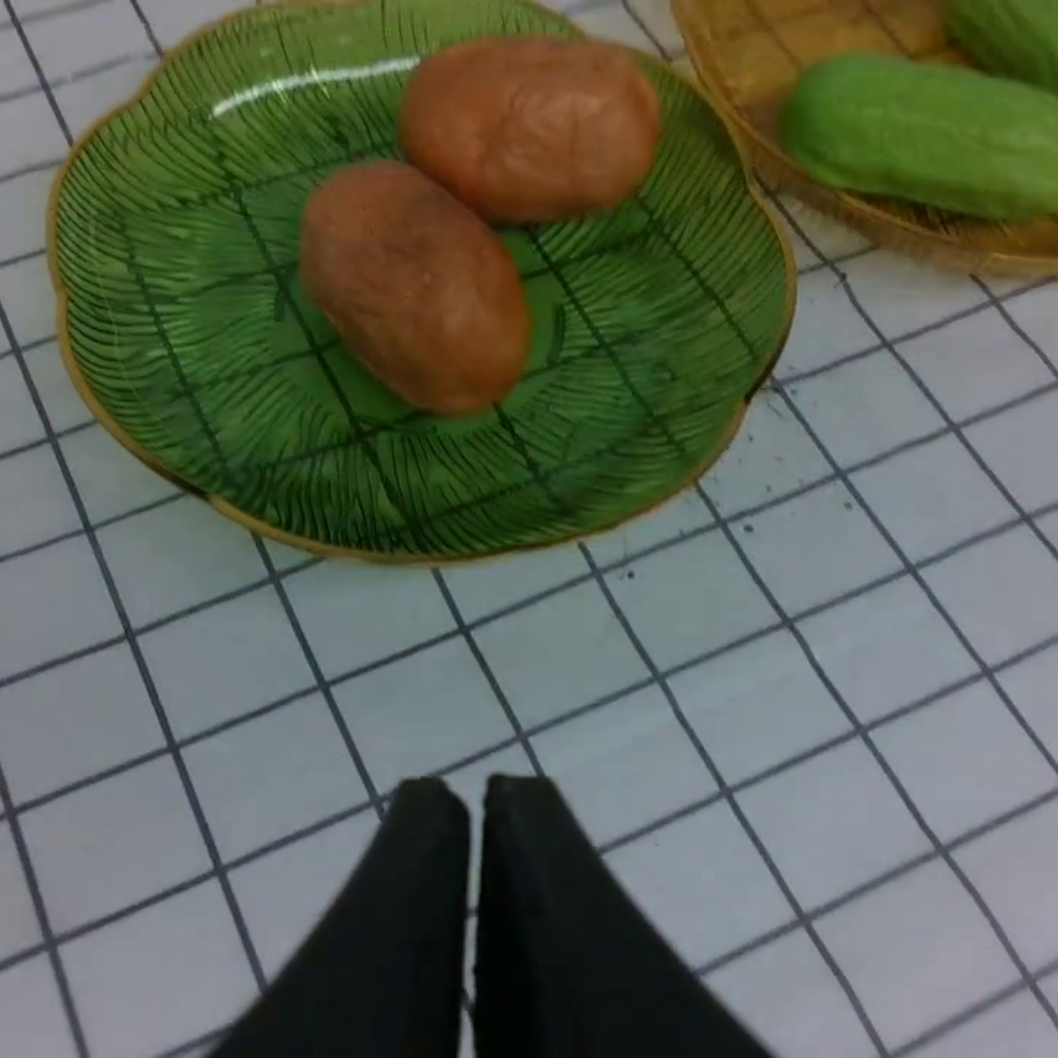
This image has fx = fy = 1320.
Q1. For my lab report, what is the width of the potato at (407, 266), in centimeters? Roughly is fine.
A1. 6 centimeters

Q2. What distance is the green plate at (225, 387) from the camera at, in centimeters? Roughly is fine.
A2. 45 centimeters

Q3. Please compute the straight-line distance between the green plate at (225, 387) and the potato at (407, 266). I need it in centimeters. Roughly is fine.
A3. 9 centimeters

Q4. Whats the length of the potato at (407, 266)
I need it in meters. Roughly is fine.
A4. 0.09 meters

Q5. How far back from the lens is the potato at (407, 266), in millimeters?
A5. 404 millimeters

